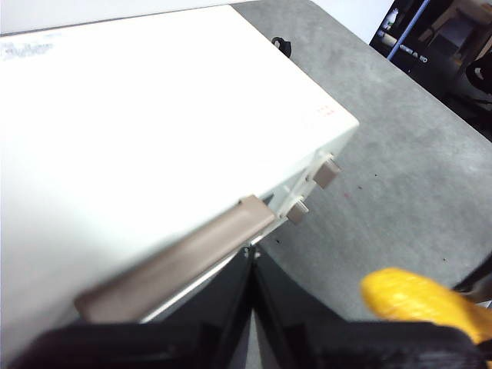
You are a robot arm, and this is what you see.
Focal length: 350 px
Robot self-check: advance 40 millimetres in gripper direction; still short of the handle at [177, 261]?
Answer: Yes.
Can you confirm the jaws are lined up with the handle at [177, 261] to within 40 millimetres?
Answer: No.
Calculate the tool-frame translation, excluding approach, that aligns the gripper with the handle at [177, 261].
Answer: Left 46 millimetres, then down 46 millimetres.
